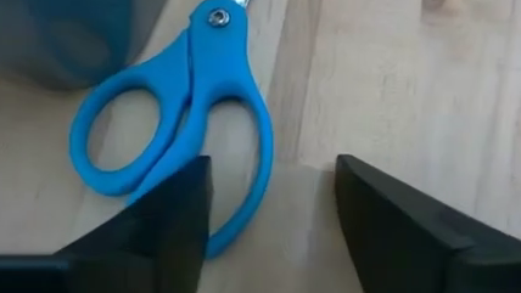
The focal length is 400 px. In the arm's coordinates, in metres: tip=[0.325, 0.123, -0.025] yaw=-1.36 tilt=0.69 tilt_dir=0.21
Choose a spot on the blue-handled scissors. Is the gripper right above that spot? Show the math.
Blue-handled scissors: pixel (191, 111)
Spot straight below the gripper: (275, 171)
Error right in the picture ≈ -0.023 m
Error up in the picture ≈ 0.014 m
Picture right, in the arm's axes = (cos(yaw), sin(yaw)) = (cos(-1.36), sin(-1.36)) = (0.209, -0.978)
Picture up, in the arm's axes = (-sin(yaw), cos(yaw)) = (0.978, 0.209)
Move = error right × picture right + error up × picture up = -0.023 × (0.209, -0.978) + 0.014 × (0.978, 0.209) = (0.009, 0.025) m
Target = tip + move = (0.325, 0.123) + (0.009, 0.025) = (0.334, 0.148) m
Length of the move = √(0.009² + 0.025²) = 0.027 m
Lined up (within 0.02 m)? 0.027 ≥ 0.02, so no
